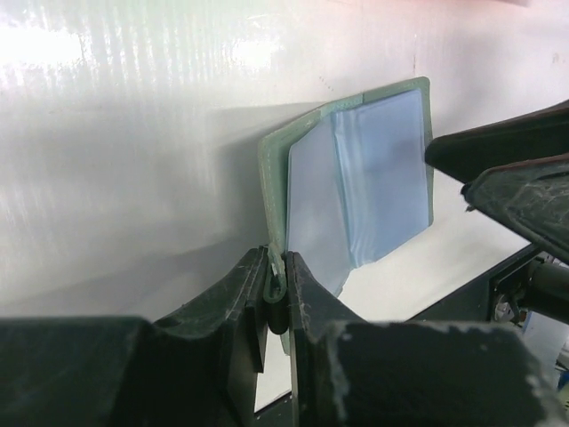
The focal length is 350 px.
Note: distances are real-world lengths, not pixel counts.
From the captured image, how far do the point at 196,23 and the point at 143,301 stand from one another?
0.114 metres

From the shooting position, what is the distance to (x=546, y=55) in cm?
31.8

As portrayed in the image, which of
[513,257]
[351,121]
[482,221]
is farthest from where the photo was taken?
[513,257]

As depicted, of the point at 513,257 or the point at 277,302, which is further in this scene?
the point at 513,257

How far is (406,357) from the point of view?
31 mm

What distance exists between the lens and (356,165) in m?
0.197

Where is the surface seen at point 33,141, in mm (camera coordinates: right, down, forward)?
(-81, -23, 114)

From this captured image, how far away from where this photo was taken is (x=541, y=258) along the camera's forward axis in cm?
40.7

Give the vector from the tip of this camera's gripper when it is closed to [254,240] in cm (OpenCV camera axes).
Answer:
(-0.9, -0.3, 2.4)

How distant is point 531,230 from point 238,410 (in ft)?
0.354

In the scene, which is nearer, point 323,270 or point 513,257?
point 323,270

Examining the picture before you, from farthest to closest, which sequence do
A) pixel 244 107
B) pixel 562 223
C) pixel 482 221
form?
pixel 482 221 → pixel 244 107 → pixel 562 223

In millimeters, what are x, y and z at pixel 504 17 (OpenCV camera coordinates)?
(171, -150, 262)

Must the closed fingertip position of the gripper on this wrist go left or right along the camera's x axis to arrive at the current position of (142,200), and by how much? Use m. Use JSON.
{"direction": "left", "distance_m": 0.050}

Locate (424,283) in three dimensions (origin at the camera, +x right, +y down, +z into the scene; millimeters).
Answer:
(116, 56, 280)

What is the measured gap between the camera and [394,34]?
198 millimetres

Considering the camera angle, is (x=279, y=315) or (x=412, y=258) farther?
(x=412, y=258)

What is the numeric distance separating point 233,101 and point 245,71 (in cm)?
1.4

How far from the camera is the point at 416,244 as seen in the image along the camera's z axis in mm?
259

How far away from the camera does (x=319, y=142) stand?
17.1 cm

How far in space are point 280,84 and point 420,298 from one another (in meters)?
0.210

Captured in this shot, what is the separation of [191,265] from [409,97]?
16.1cm

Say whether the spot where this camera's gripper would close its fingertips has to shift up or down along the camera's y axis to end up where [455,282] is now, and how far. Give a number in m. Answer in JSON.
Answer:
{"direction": "down", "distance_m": 0.046}

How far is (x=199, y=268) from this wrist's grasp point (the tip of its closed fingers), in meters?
0.035

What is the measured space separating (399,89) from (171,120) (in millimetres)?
141

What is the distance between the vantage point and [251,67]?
5.99 inches

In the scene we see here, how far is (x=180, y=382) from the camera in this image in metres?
0.046
